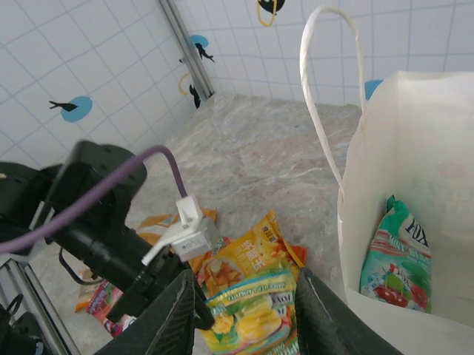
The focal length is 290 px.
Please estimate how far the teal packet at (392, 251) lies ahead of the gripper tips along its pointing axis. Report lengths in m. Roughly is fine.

0.19m forward.

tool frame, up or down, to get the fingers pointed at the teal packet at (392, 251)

Move down.

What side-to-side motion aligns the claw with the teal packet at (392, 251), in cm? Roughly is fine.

Best guess: 17cm to the right.

